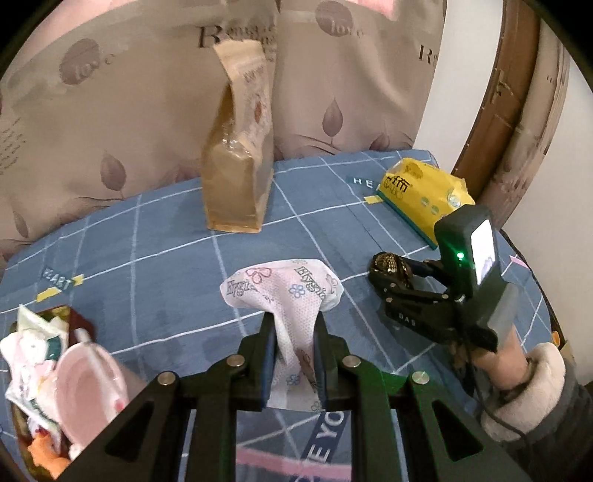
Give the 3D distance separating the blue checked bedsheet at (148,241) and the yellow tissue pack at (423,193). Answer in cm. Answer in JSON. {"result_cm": 42.1}
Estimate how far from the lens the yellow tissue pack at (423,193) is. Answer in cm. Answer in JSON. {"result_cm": 30.6}
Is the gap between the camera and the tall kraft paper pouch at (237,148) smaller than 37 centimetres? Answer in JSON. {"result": true}
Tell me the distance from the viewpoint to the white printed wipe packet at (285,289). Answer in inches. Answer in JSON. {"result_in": 4.1}
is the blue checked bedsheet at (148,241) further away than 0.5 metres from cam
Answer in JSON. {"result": false}
